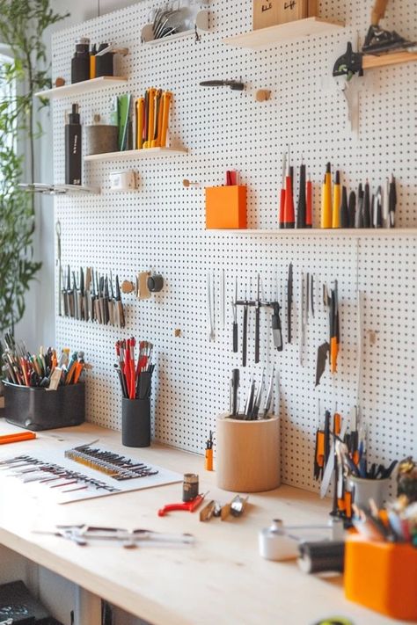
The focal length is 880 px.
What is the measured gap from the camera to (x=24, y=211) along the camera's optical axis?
10.6 feet

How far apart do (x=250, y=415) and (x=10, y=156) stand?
5.11ft

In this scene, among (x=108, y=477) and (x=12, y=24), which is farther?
(x=12, y=24)

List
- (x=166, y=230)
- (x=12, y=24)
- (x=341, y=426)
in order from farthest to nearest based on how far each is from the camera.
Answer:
1. (x=12, y=24)
2. (x=166, y=230)
3. (x=341, y=426)

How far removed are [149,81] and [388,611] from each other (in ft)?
5.44

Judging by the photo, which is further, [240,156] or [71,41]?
[71,41]

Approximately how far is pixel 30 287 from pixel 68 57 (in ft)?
2.91

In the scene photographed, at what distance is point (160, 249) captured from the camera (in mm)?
2514

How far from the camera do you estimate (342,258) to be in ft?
6.47

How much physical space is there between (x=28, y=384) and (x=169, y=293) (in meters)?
0.57

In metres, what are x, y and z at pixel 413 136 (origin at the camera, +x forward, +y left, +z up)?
(1.80, -0.42, 0.36)

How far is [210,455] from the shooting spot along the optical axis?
2252 millimetres

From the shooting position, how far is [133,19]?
256 centimetres

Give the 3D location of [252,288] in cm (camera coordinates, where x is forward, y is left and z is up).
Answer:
(221, -11, 6)

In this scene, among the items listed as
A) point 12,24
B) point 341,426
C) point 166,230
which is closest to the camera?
point 341,426

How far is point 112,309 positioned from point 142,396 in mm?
337

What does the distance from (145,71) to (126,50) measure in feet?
0.35

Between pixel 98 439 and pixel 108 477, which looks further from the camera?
pixel 98 439

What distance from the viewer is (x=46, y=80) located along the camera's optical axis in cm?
312

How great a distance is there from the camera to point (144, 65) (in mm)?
2527

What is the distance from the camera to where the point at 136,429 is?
247 cm

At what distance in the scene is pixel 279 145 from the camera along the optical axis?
2113 mm

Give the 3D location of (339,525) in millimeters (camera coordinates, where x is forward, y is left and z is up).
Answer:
(1658, -246, -401)
